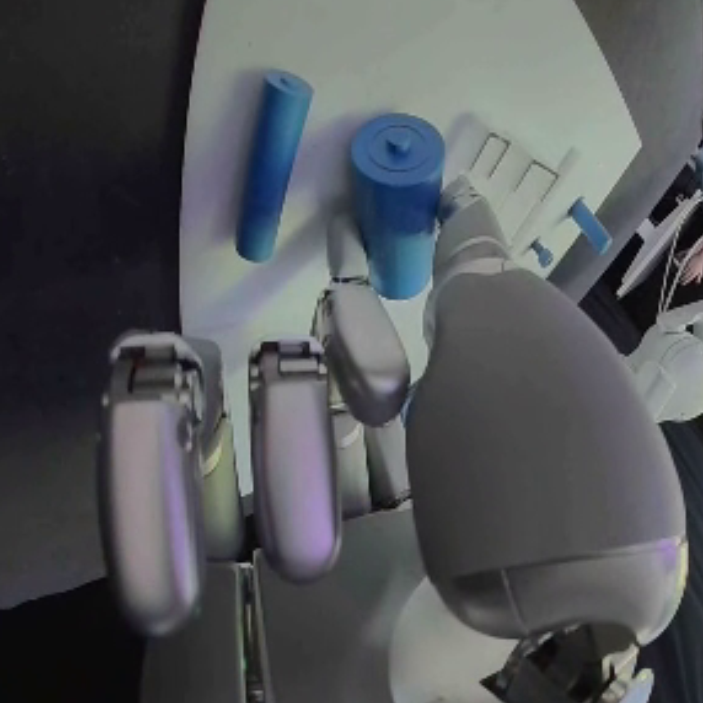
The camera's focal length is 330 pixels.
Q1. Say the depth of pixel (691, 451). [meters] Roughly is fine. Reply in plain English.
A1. Relative to the camera, pixel (691, 451) sits at a depth of 1.56 m.

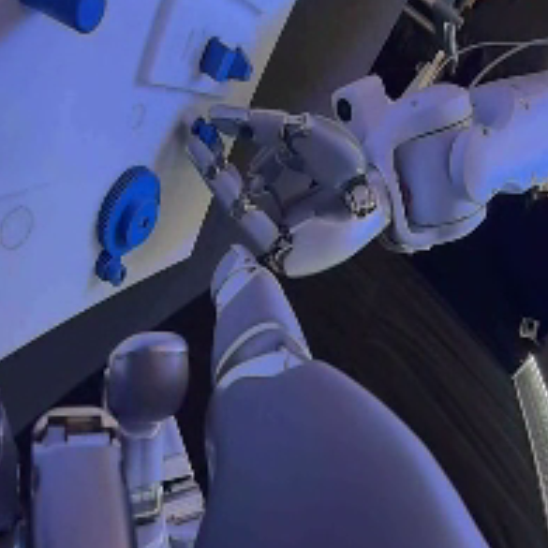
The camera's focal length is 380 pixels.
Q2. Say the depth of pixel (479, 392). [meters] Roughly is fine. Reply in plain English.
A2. Relative to the camera, pixel (479, 392) sits at a depth of 2.13 m.

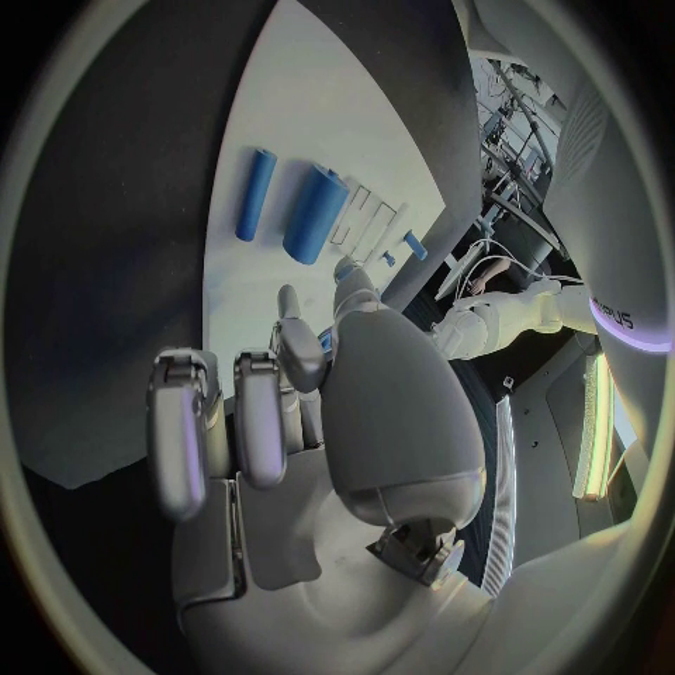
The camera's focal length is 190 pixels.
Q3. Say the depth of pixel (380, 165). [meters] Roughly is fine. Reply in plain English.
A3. Relative to the camera, pixel (380, 165) sits at a depth of 0.16 m.

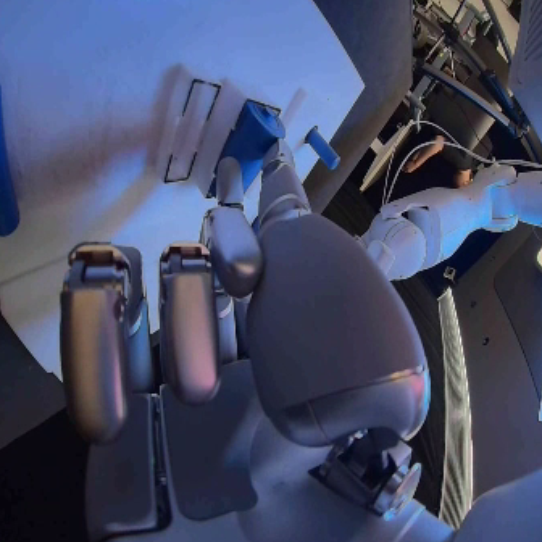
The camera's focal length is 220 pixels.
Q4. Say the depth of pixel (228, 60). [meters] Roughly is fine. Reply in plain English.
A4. Relative to the camera, pixel (228, 60) sits at a depth of 0.10 m.

